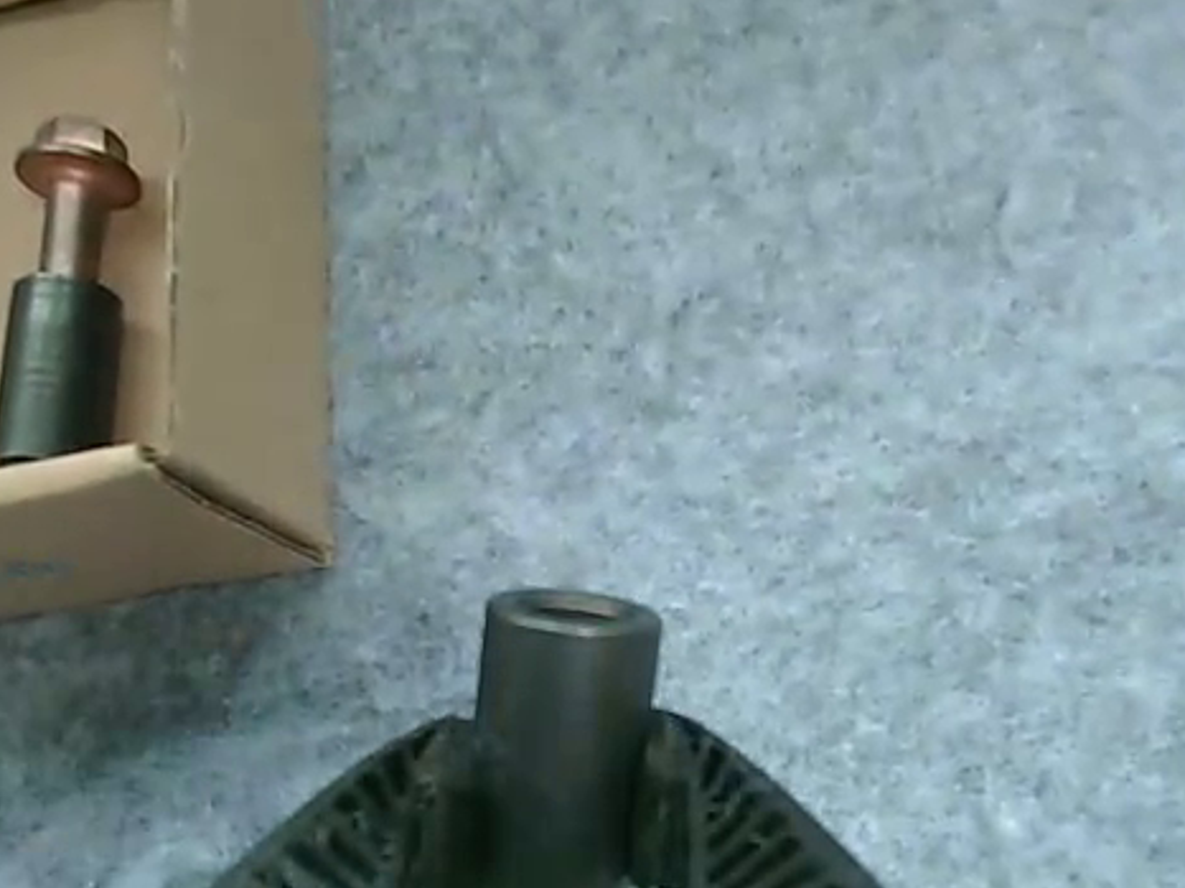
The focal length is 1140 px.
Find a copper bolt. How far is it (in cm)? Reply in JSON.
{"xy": [75, 164], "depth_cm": 20.6}
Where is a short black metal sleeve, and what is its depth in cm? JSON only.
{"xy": [64, 337], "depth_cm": 19.7}
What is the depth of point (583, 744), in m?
0.114
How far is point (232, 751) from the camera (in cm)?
18.8
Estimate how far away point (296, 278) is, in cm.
19.5
